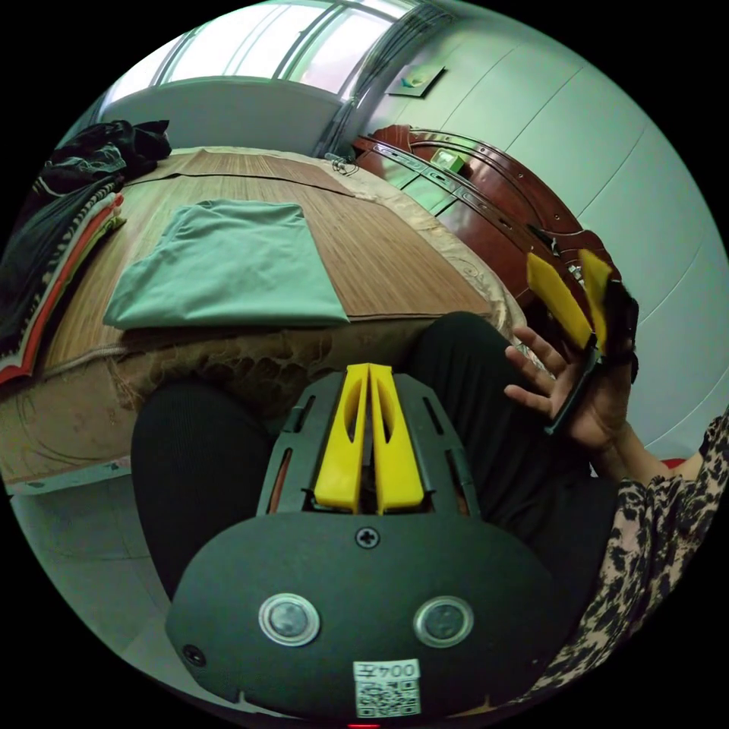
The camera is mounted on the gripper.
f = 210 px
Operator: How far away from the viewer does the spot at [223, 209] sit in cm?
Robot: Close to 36.8 centimetres.
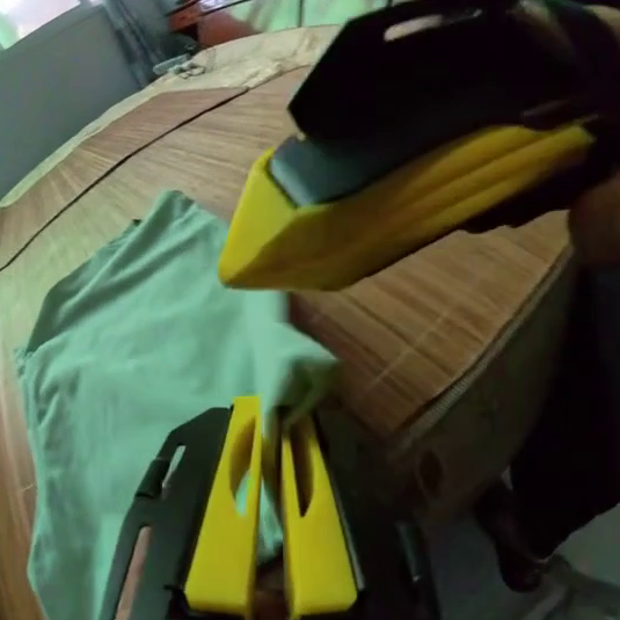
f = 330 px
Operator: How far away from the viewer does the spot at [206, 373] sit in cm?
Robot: Close to 27.3 centimetres.
